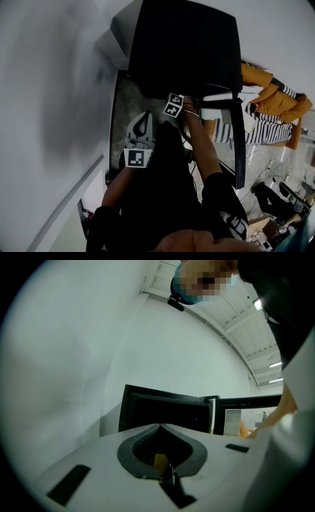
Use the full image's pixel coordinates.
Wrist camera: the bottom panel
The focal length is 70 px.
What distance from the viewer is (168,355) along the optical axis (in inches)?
27.06

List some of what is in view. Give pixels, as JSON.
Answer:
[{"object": "fridge", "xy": [167, 413]}]

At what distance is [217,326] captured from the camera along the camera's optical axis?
4.549ft

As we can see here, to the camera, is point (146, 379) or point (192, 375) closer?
point (146, 379)

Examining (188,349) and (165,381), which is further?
(188,349)

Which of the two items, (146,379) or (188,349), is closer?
(146,379)

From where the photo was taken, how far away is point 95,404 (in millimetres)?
394

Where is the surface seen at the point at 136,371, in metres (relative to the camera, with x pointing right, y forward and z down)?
(-0.159, 0.548, -0.104)

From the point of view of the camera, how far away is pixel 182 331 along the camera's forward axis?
2.833 feet

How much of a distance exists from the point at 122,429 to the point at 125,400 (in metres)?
0.080

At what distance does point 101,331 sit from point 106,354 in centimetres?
24.9

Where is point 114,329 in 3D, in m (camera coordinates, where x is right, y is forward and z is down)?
(-0.383, 0.516, -0.495)

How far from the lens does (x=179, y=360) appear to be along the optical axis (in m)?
0.723

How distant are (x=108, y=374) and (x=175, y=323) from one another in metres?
1.085

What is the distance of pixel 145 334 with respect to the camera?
638 mm

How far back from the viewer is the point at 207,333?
1198 mm

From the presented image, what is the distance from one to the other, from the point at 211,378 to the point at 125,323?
120.0 centimetres

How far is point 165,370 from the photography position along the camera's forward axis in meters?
0.642
